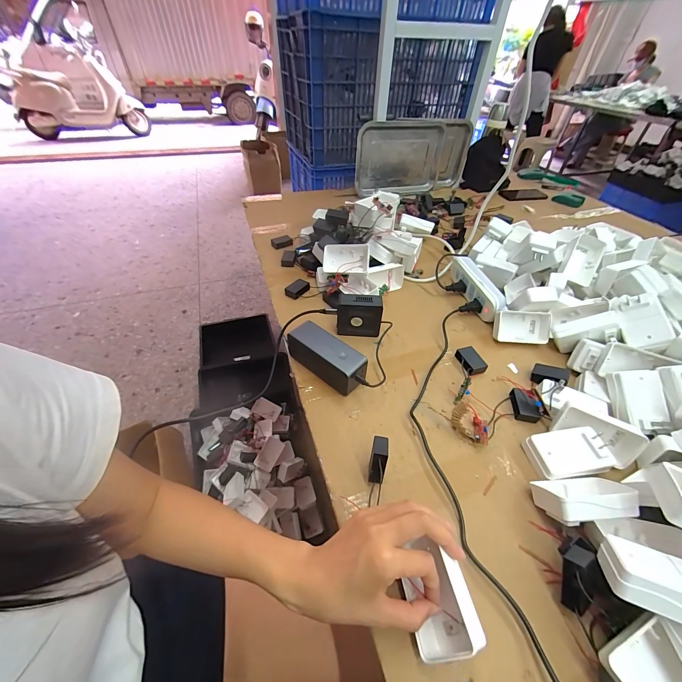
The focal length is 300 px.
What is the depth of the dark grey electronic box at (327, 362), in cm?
47.6
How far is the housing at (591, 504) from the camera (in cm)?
34.3
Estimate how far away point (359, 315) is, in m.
0.519
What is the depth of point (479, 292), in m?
0.597
